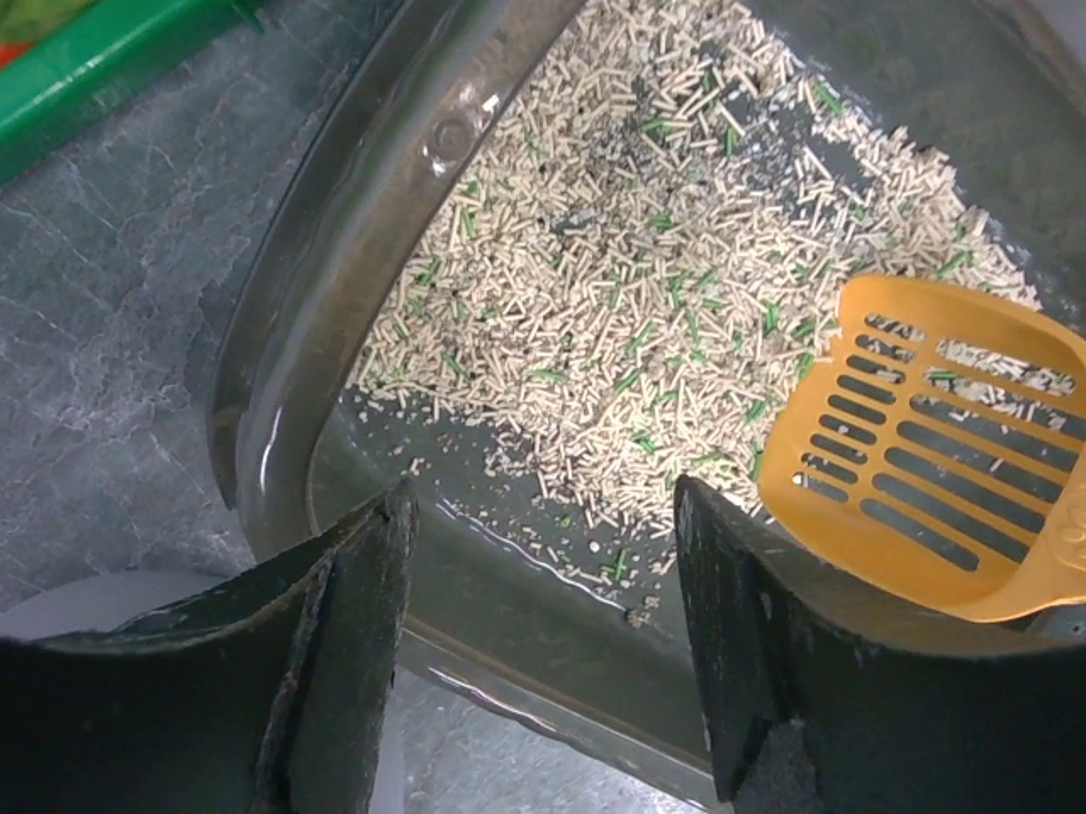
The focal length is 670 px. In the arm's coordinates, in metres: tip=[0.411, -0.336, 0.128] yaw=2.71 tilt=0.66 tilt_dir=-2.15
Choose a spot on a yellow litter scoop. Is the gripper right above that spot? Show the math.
Yellow litter scoop: at (922, 467)
Going straight down, the gripper lands at: (512, 398)
Gap right in the picture ≈ 0.176 m
Gap up in the picture ≈ -0.035 m
Picture right, in the arm's axes = (cos(yaw), sin(yaw)) = (cos(2.71), sin(2.71)) = (-0.908, 0.418)
Picture up, in the arm's axes = (-sin(yaw), cos(yaw)) = (-0.418, -0.908)
Move = gap right × picture right + gap up × picture up = 0.176 × (-0.908, 0.418) + (-0.035) × (-0.418, -0.908) = (-0.145, 0.105) m
Goal = tip + move = (0.411, -0.336) + (-0.145, 0.105) = (0.266, -0.231) m
Distance to move = √((-0.145)² + 0.105²) = 0.179 m
Lined up (within 0.02 m)? 0.179 ≥ 0.02, so no
